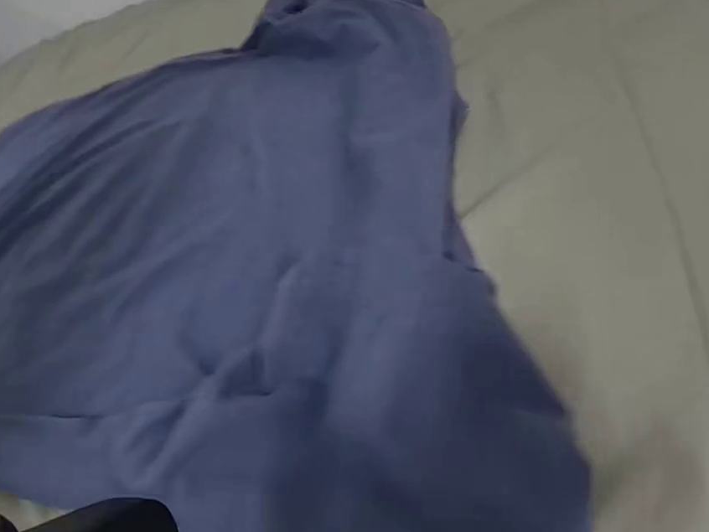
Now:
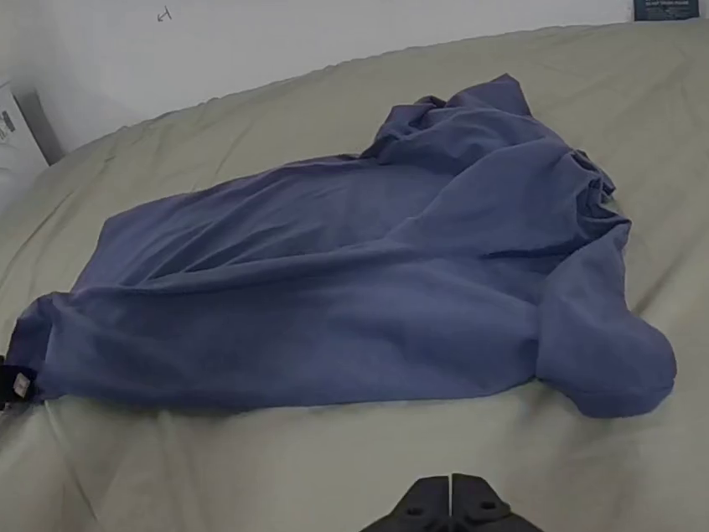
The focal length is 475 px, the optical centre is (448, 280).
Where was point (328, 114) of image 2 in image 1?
[229, 12]
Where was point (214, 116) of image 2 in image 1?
[125, 22]
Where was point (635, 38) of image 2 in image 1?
out of view
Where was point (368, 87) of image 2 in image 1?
out of view
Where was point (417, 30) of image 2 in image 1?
out of view
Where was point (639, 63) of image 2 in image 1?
out of view
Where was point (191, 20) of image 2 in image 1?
out of view
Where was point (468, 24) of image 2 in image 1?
out of view
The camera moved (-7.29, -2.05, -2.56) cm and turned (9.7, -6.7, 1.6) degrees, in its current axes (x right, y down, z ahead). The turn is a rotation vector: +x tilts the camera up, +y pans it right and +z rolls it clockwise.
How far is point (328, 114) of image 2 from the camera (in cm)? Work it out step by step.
Same point in image 1: (229, 12)
Lens distortion: too large to triangulate
Depth ≈ 71.7 cm
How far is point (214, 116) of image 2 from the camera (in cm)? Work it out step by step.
Same point in image 1: (125, 22)
Lens distortion: too large to triangulate
Depth ≈ 91.2 cm
